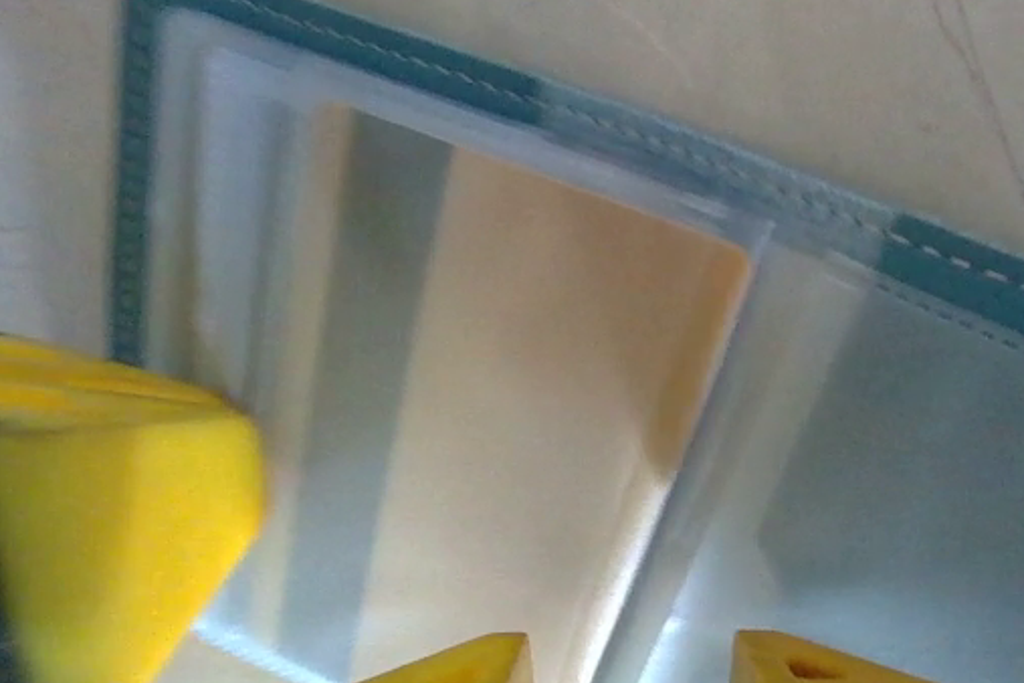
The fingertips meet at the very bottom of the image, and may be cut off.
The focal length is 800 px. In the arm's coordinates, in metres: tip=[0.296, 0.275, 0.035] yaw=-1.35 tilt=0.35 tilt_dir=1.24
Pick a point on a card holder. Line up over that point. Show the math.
Card holder: at (606, 384)
Going straight down, the gripper lands at: (671, 588)
Error right in the image ≈ -0.009 m
Error up in the image ≈ 0.030 m
Image right, in the arm's axes = (cos(yaw), sin(yaw)) = (cos(-1.35), sin(-1.35)) = (0.219, -0.976)
Image up, in the arm's axes = (-sin(yaw), cos(yaw)) = (0.976, 0.219)
Move = error right * image right + error up * image up = -0.009 * (0.219, -0.976) + 0.030 * (0.976, 0.219) = (0.027, 0.015) m
Goal = tip + move = (0.296, 0.275) + (0.027, 0.015) = (0.323, 0.290) m
Distance to move = sqrt(0.027^2 + 0.015^2) = 0.031 m
Lined up before moving (within 0.02 m)? 0.031 >= 0.02, so no
